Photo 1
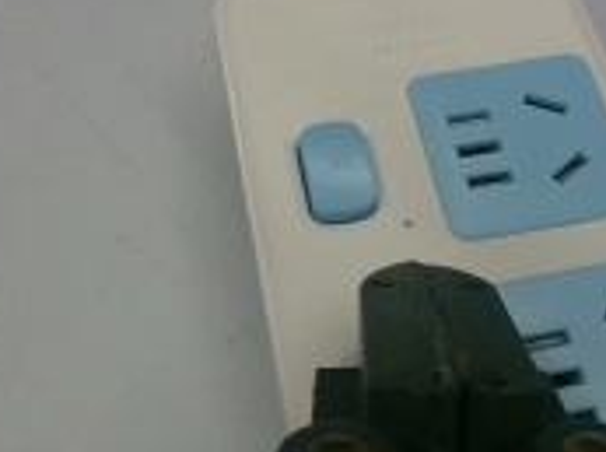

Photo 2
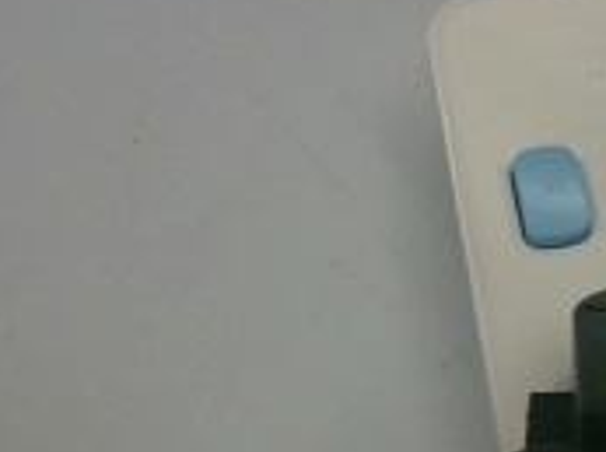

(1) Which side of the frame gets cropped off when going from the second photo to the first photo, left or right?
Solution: Left.
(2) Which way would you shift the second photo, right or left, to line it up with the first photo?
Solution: Left.
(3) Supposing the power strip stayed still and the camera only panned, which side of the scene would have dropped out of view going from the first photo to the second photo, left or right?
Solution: Right.
